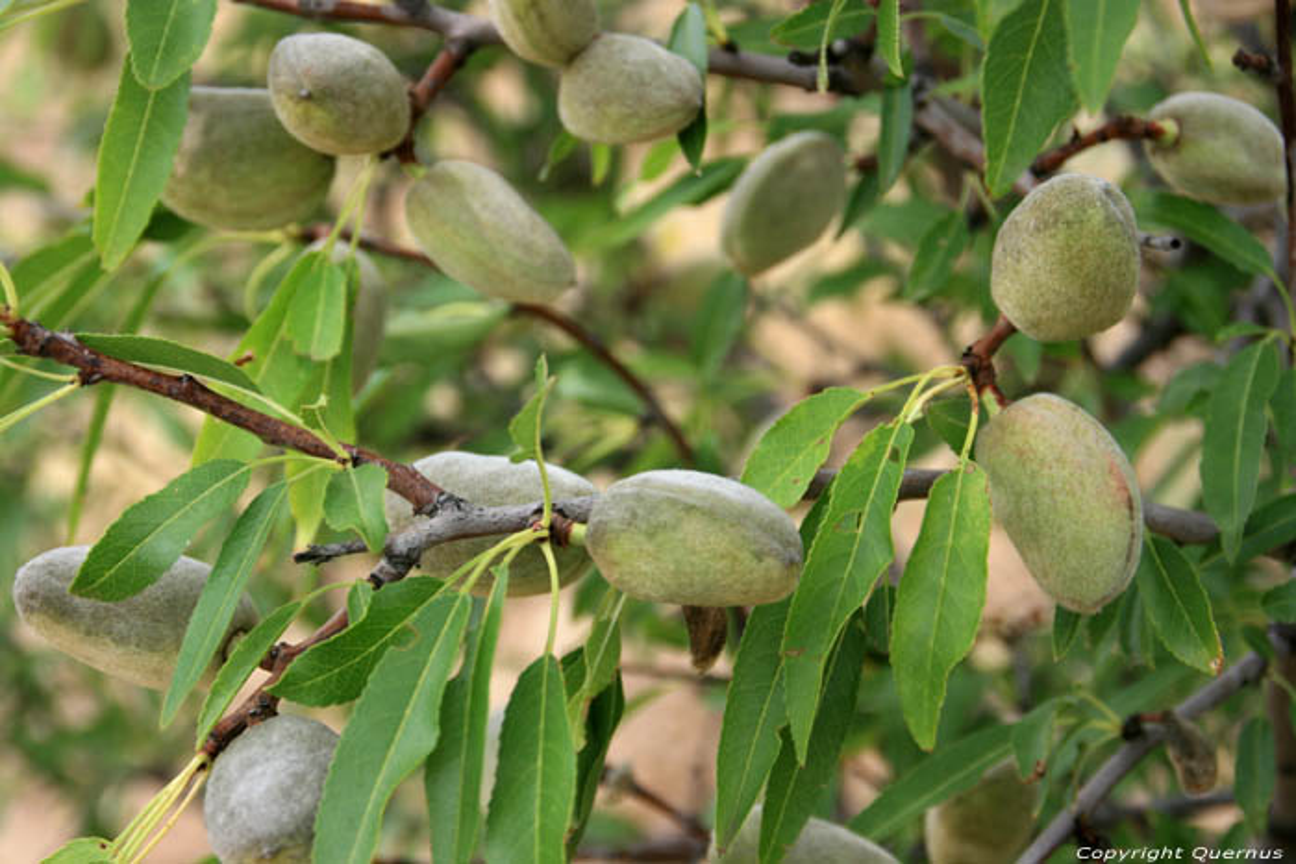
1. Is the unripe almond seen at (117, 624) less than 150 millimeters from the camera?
no
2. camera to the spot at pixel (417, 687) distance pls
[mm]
317 millimeters
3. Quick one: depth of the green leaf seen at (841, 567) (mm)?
332 millimeters
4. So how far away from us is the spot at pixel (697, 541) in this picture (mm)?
320 millimeters
